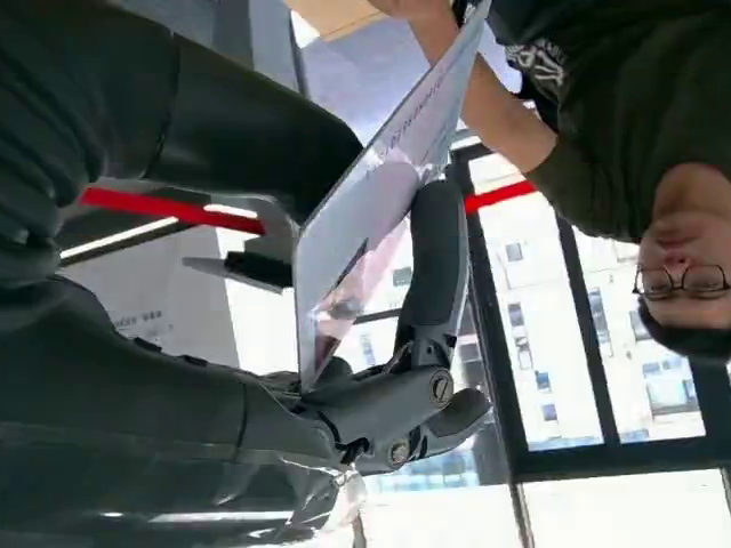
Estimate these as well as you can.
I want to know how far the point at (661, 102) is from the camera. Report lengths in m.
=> about 0.754 metres
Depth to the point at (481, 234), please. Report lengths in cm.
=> about 360.5 centimetres
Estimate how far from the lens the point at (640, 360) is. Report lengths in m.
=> about 3.099 metres
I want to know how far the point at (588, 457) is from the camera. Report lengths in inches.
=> about 122.7 inches
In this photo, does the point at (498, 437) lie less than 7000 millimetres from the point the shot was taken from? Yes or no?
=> yes
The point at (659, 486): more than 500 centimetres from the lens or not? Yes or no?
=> no
